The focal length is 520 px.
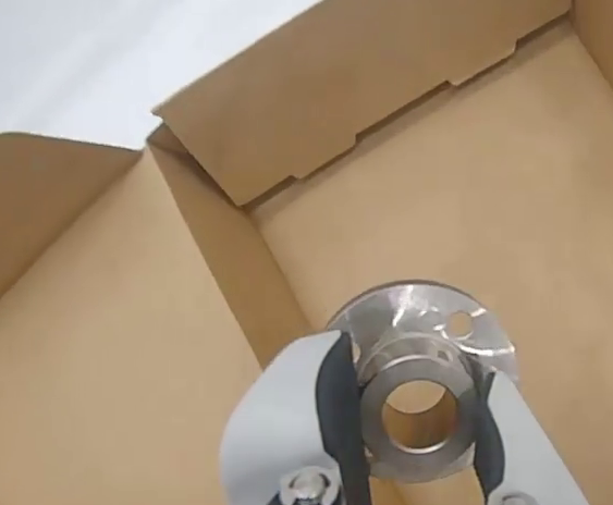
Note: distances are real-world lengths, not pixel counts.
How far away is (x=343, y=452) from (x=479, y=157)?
0.215m

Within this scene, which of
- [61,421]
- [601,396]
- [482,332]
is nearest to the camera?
[482,332]

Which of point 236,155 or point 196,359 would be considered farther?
point 236,155

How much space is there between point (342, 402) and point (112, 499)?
7.42 inches

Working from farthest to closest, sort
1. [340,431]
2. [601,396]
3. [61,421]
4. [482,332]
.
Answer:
[61,421] > [601,396] > [482,332] > [340,431]

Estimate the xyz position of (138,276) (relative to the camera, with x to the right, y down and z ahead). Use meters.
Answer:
(-0.077, 0.012, 0.255)

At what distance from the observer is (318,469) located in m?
0.095

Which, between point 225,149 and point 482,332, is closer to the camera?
point 482,332

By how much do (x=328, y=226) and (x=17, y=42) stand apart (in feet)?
2.309

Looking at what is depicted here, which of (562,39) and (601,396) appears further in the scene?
(562,39)

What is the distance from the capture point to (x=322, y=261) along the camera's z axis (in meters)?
0.290

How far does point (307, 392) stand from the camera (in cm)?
11.1

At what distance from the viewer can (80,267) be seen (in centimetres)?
27.3

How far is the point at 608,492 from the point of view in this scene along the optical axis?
0.219 m

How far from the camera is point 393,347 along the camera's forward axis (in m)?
0.133

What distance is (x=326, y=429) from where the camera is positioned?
106 millimetres

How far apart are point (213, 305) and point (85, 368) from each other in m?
0.082

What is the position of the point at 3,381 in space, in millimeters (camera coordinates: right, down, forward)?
(-162, 68, 288)

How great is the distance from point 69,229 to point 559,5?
26.6cm

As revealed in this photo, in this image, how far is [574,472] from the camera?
226 mm

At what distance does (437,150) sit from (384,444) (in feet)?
0.642

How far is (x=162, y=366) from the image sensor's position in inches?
9.59

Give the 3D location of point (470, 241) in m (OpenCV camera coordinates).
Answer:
(0.085, -0.007, 0.272)
